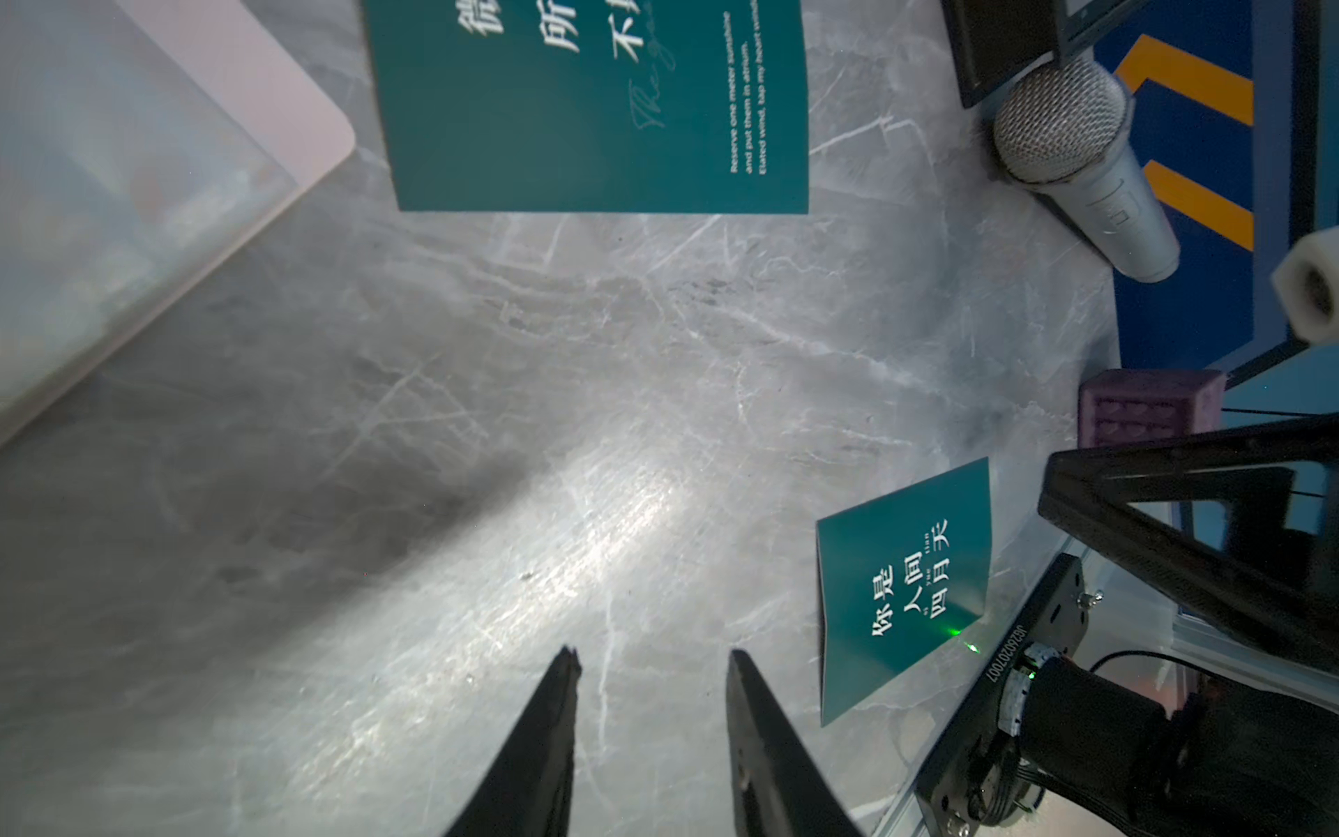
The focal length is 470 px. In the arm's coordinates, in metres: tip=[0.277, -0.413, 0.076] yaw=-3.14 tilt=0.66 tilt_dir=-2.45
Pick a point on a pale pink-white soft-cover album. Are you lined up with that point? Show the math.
Pale pink-white soft-cover album: pixel (144, 183)
Spot straight below the gripper: (560, 576)
Error right in the picture ≈ -0.084 m
Error up in the picture ≈ 0.092 m
Picture right, in the arm's axes = (cos(yaw), sin(yaw)) = (cos(-3.14), sin(-3.14)) = (-1.000, -0.002)
Picture up, in the arm's axes = (-sin(yaw), cos(yaw)) = (0.002, -1.000)
Move = error right × picture right + error up × picture up = -0.084 × (-1.000, -0.002) + 0.092 × (0.002, -1.000) = (0.084, -0.092) m
Target = tip + move = (0.277, -0.413) + (0.084, -0.092) = (0.361, -0.505) m
Distance to move = √(0.084² + (-0.092)²) = 0.125 m
Lined up (within 0.02 m)? 0.125 ≥ 0.02, so no
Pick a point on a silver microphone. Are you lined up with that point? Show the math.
Silver microphone: pixel (1086, 158)
Spot straight below the gripper: (560, 576)
Error right in the picture ≈ 0.235 m
Error up in the picture ≈ 0.150 m
Picture right, in the arm's axes = (cos(yaw), sin(yaw)) = (cos(-3.14), sin(-3.14)) = (-1.000, -0.002)
Picture up, in the arm's axes = (-sin(yaw), cos(yaw)) = (0.002, -1.000)
Move = error right × picture right + error up × picture up = 0.235 × (-1.000, -0.002) + 0.150 × (0.002, -1.000) = (-0.235, -0.150) m
Target = tip + move = (0.277, -0.413) + (-0.235, -0.150) = (0.042, -0.563) m
Distance to move = √((-0.235)² + (-0.150)²) = 0.279 m
Lined up (within 0.02 m)? 0.279 ≥ 0.02, so no
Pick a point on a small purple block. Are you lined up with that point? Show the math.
Small purple block: pixel (1145, 406)
Spot straight below the gripper: (560, 576)
Error right in the picture ≈ 0.374 m
Error up in the picture ≈ 0.039 m
Picture right, in the arm's axes = (cos(yaw), sin(yaw)) = (cos(-3.14), sin(-3.14)) = (-1.000, -0.002)
Picture up, in the arm's axes = (-sin(yaw), cos(yaw)) = (0.002, -1.000)
Move = error right × picture right + error up × picture up = 0.374 × (-1.000, -0.002) + 0.039 × (0.002, -1.000) = (-0.374, -0.040) m
Target = tip + move = (0.277, -0.413) + (-0.374, -0.040) = (-0.097, -0.453) m
Distance to move = √((-0.374)² + (-0.040)²) = 0.376 m
Lined up (within 0.02 m)? 0.376 ≥ 0.02, so no
